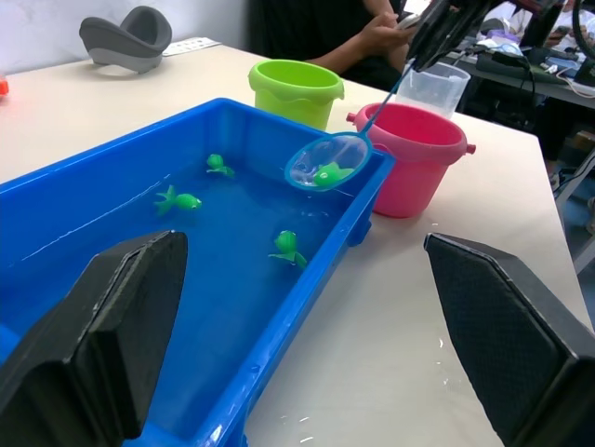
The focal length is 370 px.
Question: I want to know how far the surface at (288,173) is from the camera. Answer in m.
Answer: That's 0.274 m.

Question: Not the pixel distance, the real one: how far is the surface at (344,305) from the surface at (492,62) (m)?
Answer: It comes to 1.140 m.

Question: The surface at (344,305) — depth (m)?
Answer: 0.258 m from the camera.

Question: Checking: how far is the surface at (438,23) from my camera right now (m)?
Answer: About 0.304 m from the camera.

